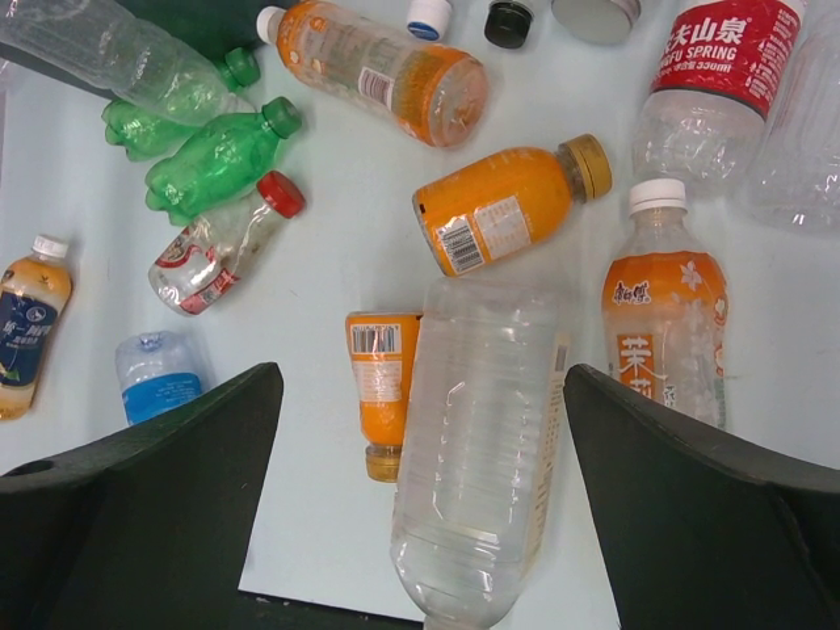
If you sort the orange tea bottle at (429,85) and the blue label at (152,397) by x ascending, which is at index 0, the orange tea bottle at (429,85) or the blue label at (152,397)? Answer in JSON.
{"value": "the blue label"}

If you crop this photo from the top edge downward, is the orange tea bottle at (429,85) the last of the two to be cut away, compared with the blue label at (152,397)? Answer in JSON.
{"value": "no"}

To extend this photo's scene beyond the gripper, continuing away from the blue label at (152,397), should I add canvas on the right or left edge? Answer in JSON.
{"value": "right"}

